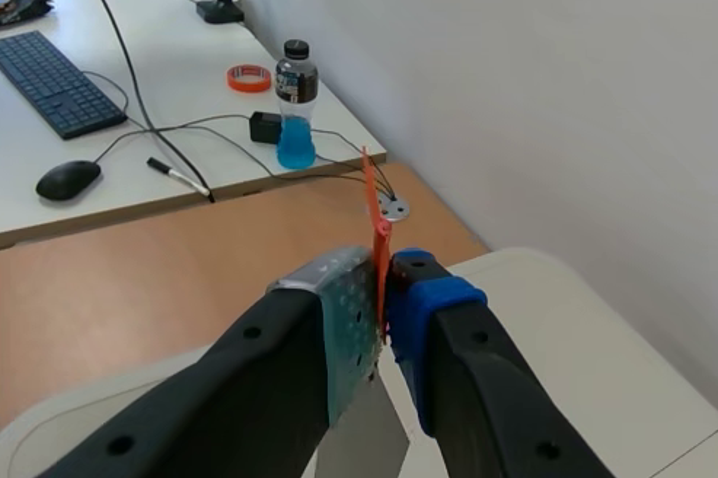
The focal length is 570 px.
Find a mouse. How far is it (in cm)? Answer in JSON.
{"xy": [61, 182], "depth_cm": 88.5}
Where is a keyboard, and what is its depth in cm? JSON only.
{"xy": [48, 80], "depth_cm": 110.0}
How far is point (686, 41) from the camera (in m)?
0.58
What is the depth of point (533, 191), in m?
0.85
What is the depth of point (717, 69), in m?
0.57
